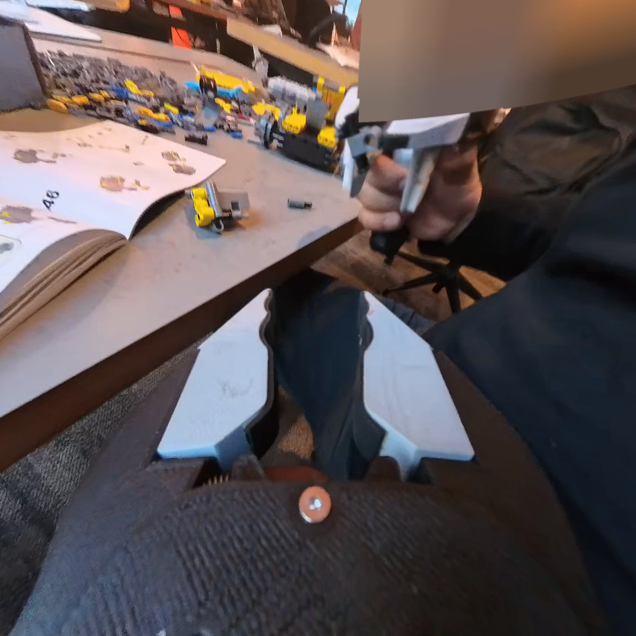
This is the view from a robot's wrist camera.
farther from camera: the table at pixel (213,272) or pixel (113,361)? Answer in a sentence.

Between the table at pixel (213,272) and pixel (113,361), the greater distance from the camera belongs to the table at pixel (213,272).

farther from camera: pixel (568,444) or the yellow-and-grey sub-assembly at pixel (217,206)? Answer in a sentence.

Between pixel (568,444) and the yellow-and-grey sub-assembly at pixel (217,206), the greater distance from the camera belongs to the yellow-and-grey sub-assembly at pixel (217,206).

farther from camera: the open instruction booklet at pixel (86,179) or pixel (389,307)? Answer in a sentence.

Between the open instruction booklet at pixel (86,179) and pixel (389,307), the greater distance from the camera belongs to pixel (389,307).

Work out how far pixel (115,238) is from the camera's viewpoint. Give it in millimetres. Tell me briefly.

The range from the camera to pixel (115,238) is 161 millimetres.

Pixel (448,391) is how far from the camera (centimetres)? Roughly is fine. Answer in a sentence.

In this image, the depth of pixel (448,391) is roughly 8 centimetres.

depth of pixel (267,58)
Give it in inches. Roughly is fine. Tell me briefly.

Pixel (267,58) sits 30 inches from the camera.

